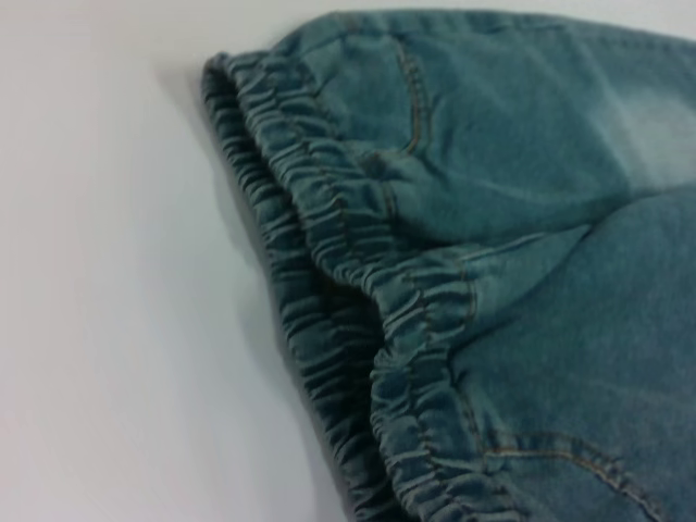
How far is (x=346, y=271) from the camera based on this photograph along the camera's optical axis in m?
0.254

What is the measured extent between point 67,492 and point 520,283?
19.4 cm

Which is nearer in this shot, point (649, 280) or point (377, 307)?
point (377, 307)

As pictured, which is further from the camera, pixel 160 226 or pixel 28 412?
pixel 160 226

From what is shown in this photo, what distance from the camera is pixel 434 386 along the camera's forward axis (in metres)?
0.247

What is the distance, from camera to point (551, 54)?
429mm

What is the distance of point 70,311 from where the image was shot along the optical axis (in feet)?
0.692

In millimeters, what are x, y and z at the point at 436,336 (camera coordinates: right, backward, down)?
(37, -254, 28)

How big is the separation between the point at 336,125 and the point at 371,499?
157 millimetres

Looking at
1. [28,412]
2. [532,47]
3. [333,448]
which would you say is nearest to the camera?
[28,412]

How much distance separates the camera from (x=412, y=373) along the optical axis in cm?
24.7

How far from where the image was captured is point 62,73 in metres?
0.250

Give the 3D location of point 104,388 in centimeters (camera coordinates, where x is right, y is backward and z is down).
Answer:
(-7.2, -20.5, 3.8)

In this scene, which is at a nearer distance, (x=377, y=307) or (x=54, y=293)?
(x=54, y=293)

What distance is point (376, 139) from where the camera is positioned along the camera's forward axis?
308mm

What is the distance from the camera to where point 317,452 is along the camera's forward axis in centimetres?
22.8

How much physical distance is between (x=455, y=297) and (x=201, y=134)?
0.121 metres

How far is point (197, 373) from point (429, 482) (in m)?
0.086

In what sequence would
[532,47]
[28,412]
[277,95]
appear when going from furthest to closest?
1. [532,47]
2. [277,95]
3. [28,412]

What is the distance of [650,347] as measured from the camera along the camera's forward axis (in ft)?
1.031

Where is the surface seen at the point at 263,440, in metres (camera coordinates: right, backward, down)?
(-0.026, -0.221, 0.059)

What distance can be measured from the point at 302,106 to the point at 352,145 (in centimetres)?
2.7

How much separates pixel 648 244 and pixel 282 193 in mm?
191
